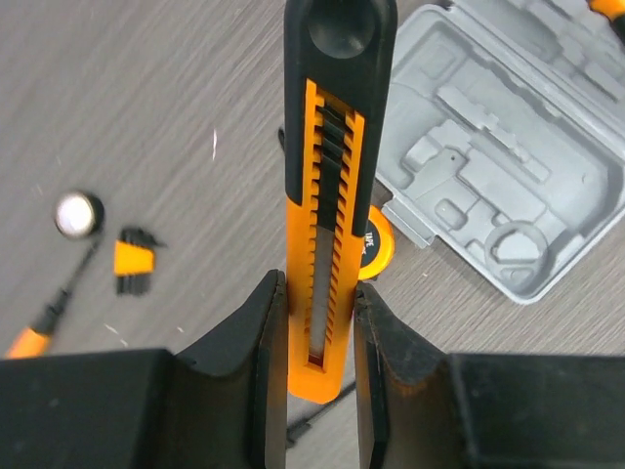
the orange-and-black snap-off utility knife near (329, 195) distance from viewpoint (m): 0.115
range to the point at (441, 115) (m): 0.311
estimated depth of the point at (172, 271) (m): 0.366
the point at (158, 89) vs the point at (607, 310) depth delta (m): 0.080
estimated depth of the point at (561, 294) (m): 0.298
